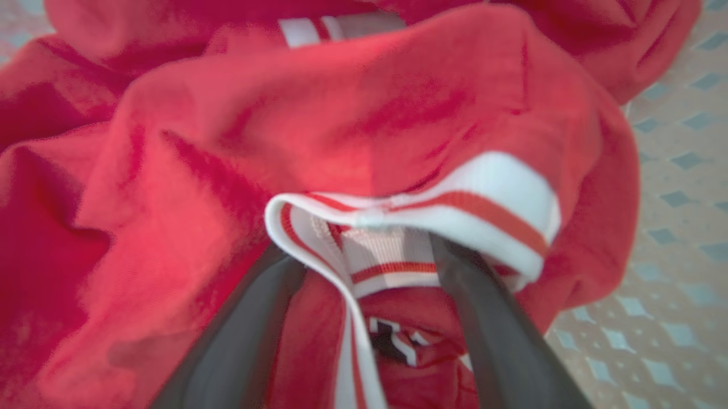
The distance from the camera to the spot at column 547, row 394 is 49 mm.
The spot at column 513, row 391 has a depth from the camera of 52 mm.
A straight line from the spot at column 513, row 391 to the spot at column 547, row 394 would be 6 mm long.
